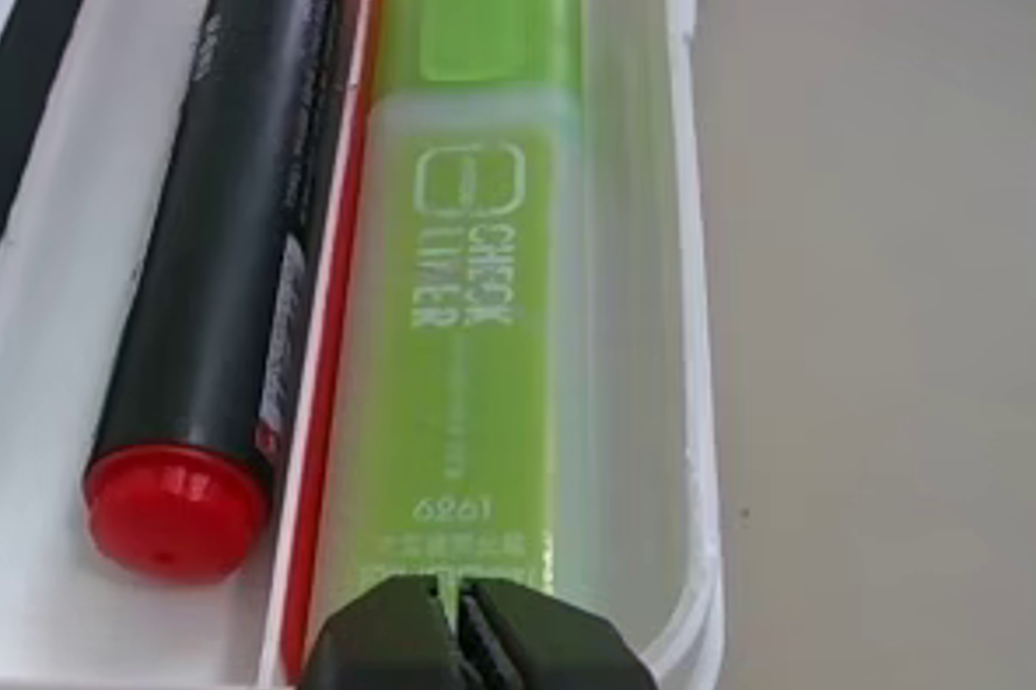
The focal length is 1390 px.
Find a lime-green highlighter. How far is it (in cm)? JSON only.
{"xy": [463, 415], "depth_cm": 13.3}
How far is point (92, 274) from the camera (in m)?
0.168
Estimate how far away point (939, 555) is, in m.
0.135
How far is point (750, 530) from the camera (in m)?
0.141
